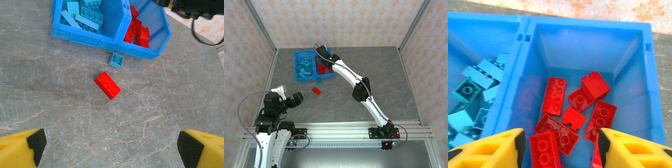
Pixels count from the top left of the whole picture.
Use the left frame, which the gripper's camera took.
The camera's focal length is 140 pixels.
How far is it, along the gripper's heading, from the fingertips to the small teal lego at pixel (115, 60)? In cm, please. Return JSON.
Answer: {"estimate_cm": 29.3}
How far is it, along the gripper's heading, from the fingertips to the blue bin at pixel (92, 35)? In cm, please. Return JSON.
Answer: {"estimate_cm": 26.3}
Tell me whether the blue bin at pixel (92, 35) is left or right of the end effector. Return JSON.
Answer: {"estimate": "left"}
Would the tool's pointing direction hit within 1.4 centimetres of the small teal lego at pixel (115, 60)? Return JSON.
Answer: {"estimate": false}
